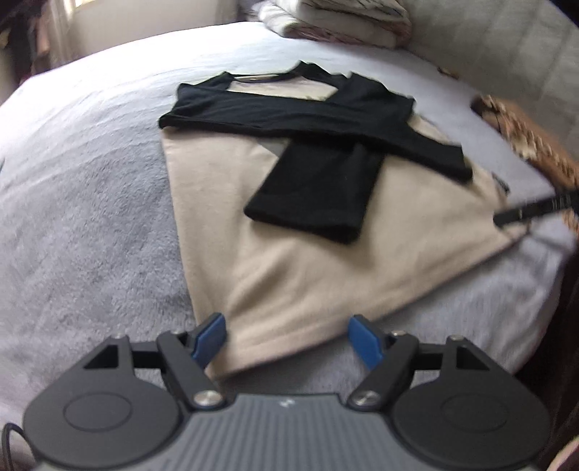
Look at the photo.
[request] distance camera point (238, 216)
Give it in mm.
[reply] Approximately 201 millimeters.
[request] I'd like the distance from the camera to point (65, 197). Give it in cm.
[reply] Approximately 21.5 centimeters.
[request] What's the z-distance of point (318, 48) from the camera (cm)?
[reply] Approximately 64.4 centimeters.
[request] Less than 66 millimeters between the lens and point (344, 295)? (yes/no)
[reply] No.
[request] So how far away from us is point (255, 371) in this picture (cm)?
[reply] Approximately 14.0 centimeters.
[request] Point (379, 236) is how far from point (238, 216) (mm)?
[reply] Approximately 108 millimeters.
